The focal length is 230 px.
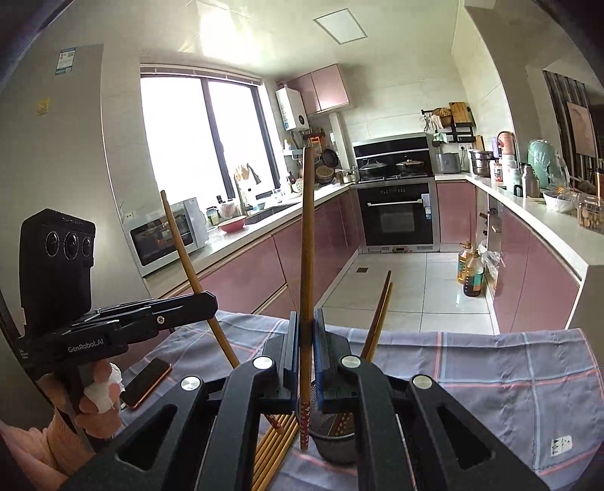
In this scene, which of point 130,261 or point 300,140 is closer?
point 130,261

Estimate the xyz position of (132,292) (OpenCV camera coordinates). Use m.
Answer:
(-0.508, 0.092, 0.550)

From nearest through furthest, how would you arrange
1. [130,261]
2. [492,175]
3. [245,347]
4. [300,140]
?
[245,347], [130,261], [492,175], [300,140]

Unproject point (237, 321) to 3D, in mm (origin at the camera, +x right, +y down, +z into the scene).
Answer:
(-162, 146, 541)

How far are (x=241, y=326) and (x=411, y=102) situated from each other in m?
2.83

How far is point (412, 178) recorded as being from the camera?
195.4 centimetres

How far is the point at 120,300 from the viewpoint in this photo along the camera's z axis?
20.12 inches

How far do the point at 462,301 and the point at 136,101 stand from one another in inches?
103.12

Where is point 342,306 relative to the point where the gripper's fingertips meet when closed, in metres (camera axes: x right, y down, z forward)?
(0.307, 0.314, 1.645)

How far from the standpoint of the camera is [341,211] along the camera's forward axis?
7.030 feet

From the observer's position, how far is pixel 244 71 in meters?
1.72

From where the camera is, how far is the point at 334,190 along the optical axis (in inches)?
81.17

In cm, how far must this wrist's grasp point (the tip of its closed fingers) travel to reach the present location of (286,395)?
6.2

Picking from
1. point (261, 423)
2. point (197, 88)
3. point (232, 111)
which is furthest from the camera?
point (232, 111)

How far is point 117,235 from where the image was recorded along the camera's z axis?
50.7 centimetres

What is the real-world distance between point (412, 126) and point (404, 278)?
176.3cm

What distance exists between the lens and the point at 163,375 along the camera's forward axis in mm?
387

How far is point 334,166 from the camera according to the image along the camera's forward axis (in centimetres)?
273.3

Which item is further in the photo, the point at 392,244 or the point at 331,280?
the point at 392,244

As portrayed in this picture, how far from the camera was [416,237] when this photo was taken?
218.9 cm

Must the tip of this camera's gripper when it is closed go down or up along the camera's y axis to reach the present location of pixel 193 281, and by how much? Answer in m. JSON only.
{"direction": "up", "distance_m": 0.022}

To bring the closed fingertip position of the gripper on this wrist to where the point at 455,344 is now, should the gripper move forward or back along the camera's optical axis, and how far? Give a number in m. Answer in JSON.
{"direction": "forward", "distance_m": 0.172}

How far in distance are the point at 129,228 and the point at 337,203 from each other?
1.74 meters

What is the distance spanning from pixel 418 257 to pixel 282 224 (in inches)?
60.22

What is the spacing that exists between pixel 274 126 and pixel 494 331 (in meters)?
2.67

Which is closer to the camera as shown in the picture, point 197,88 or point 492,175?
point 492,175

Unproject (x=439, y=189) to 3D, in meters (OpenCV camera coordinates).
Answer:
(1.293, -0.684, 1.849)
